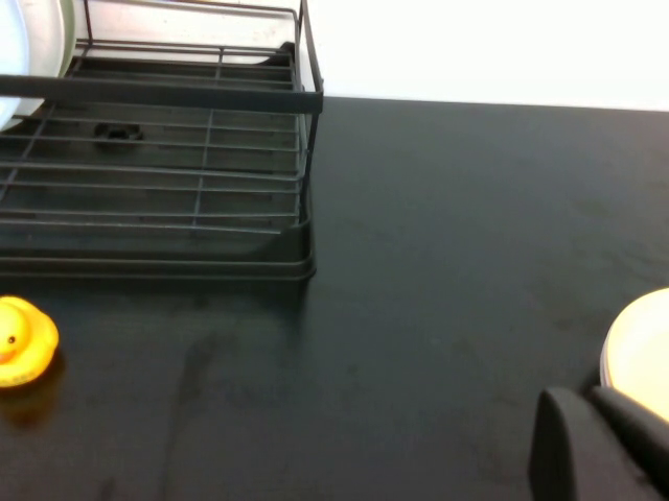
> The spot at (552,123) or the spot at (585,436), farther from camera?
The spot at (552,123), it's more distant.
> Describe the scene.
A black wire rack stands on a dark, glossy surface with plates in its left end and a small yellow rubber duck in front of it. A pale round object sits at the right edge, near the dark gripper tips in the lower right corner. The background behind the surface is bright white.
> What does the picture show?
The picture shows a dark tabletop with a black dish rack holding plates, a yellow rubber duck and a pale round item at the right edge.
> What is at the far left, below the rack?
It is a yellow rubber duck.
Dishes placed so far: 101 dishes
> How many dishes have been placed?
101 dishes
> Could you estimate how far the spot at (287,279) is from the camera?
I'd estimate 17.0 in.
> Camera-wise, the rack located at (156,177) or the spot at (257,475), which is closer?
The spot at (257,475) sits closer.
